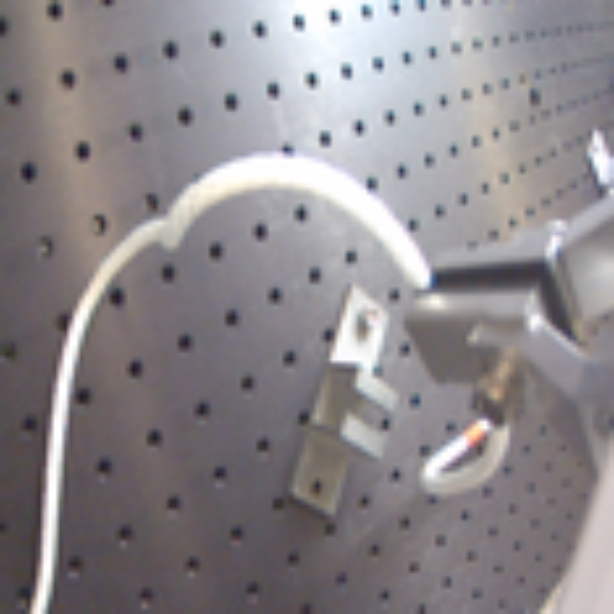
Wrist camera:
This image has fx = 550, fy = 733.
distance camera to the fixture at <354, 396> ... 10.3 inches
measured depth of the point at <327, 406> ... 10.6 inches
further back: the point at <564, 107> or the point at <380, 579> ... the point at <564, 107>
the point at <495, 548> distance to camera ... 14.1 inches
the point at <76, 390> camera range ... 8.3 inches
